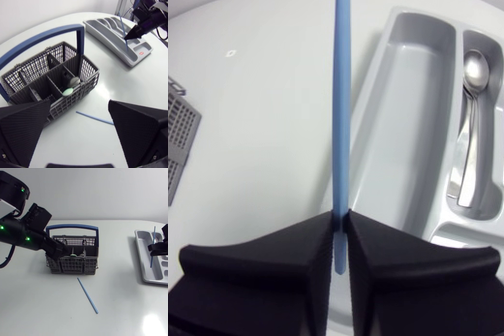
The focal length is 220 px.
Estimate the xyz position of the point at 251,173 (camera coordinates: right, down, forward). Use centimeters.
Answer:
(-9.5, 0.6, 23.7)

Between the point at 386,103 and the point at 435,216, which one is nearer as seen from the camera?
the point at 435,216

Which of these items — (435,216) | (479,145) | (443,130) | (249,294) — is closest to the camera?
(249,294)

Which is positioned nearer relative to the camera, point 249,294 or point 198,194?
point 249,294

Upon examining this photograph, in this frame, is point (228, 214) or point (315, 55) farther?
point (315, 55)

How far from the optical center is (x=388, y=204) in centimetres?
20.6

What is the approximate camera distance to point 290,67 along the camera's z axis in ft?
0.913

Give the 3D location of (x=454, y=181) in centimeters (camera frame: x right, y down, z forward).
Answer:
(11.9, 1.5, 20.0)

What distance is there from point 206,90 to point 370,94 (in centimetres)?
26.8

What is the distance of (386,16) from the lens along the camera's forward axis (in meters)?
0.292

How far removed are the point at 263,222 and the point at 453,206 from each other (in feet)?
0.637

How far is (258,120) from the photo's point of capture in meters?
0.258

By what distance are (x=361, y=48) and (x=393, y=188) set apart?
199 mm

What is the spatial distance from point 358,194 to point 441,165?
8.5 centimetres

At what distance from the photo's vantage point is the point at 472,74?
0.705ft

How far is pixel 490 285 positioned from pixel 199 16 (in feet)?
2.323

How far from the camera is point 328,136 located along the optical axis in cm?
23.8

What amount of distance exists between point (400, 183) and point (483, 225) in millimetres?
91

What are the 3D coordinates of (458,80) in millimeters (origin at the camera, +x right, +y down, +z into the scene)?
(118, -84, 177)

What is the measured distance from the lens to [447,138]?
167mm

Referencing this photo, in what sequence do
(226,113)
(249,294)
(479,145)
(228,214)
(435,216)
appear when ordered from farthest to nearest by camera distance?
(226,113)
(228,214)
(479,145)
(435,216)
(249,294)

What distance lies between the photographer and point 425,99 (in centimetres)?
23.5

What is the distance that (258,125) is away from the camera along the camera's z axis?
10.06 inches
